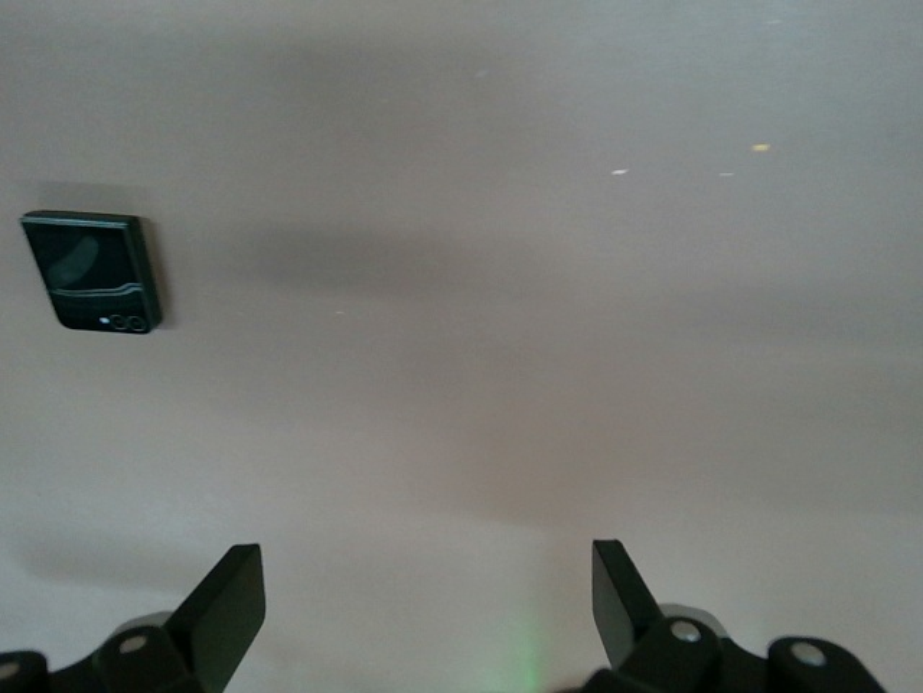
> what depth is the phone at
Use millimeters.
approximately 373 mm
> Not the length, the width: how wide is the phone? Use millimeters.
approximately 76 mm
